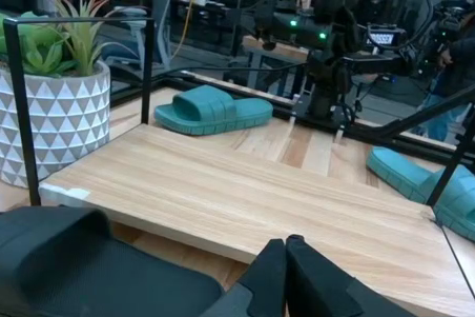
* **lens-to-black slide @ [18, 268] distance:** 8 inches
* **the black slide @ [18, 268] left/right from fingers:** Left 6 inches
